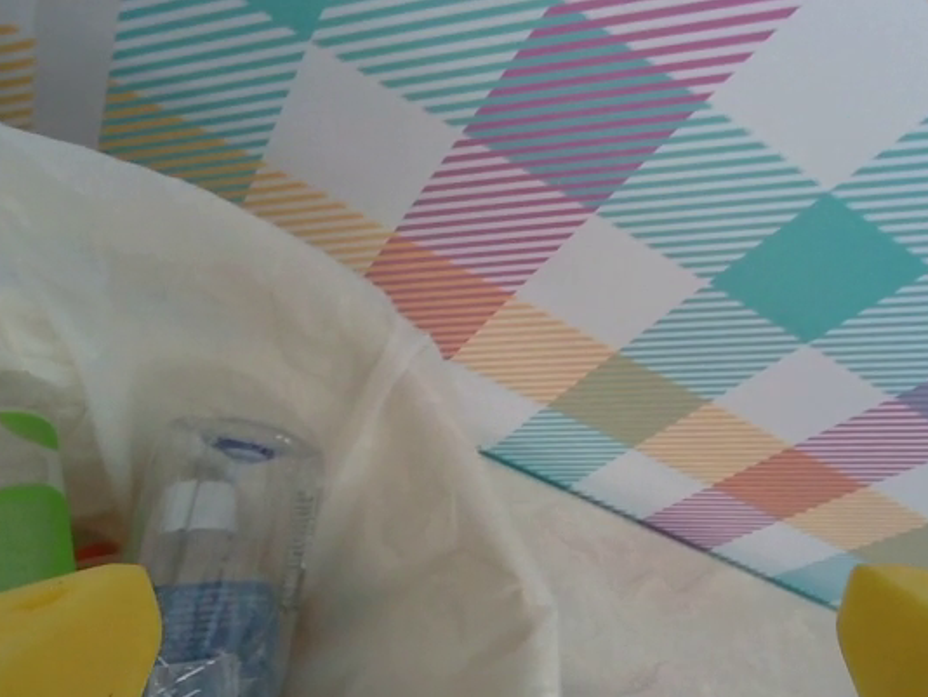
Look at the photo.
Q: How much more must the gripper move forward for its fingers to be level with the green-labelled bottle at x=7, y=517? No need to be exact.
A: 9 cm
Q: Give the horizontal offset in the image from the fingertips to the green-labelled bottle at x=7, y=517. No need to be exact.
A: left: 15 cm
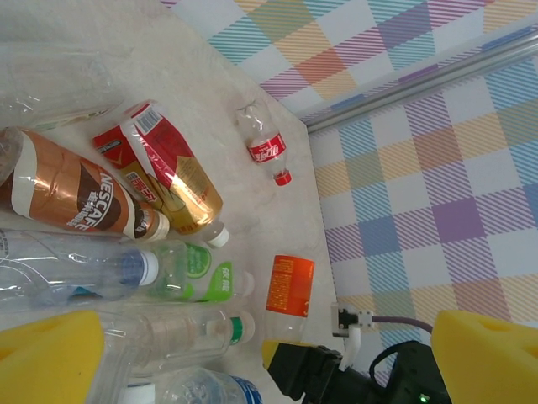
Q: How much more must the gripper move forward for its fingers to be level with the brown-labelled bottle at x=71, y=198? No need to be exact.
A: 15 cm
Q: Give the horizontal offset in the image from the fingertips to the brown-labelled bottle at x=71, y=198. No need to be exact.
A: left: 14 cm
